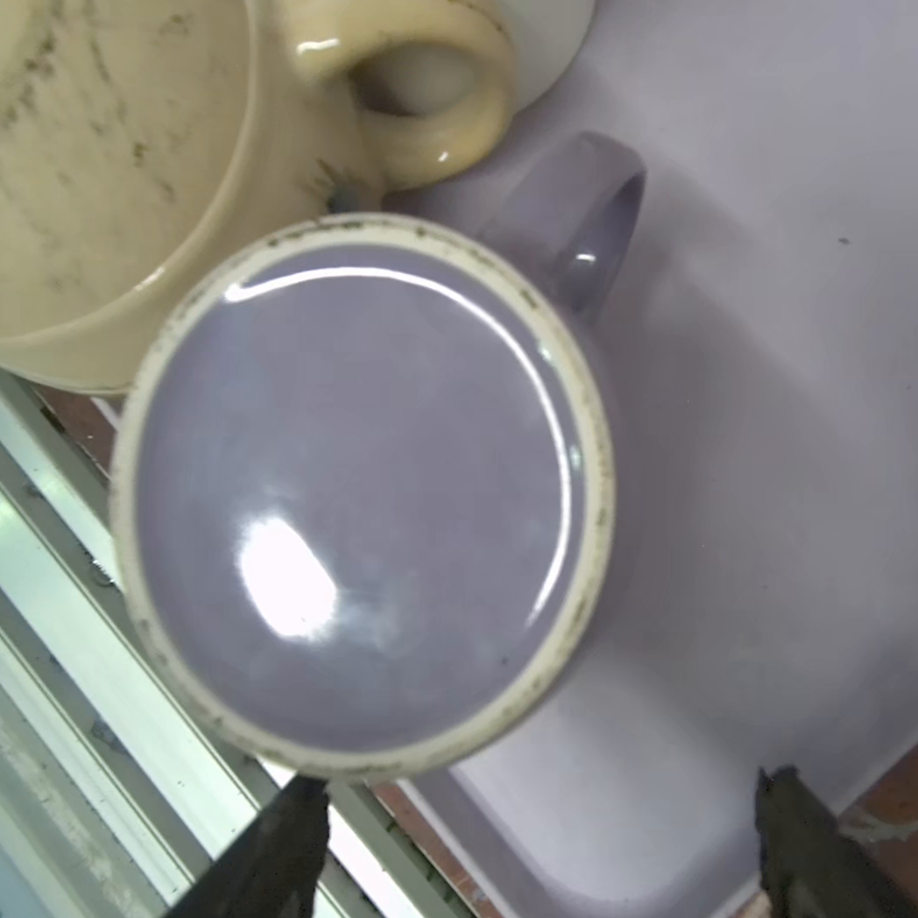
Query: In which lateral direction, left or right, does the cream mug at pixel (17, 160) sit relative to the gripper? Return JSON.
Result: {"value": "left"}
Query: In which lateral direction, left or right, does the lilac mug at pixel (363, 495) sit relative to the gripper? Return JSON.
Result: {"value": "left"}
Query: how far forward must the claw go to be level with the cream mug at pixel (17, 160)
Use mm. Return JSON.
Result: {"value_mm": 39}
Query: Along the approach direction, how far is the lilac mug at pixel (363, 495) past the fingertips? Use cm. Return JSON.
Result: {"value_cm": 1.1}
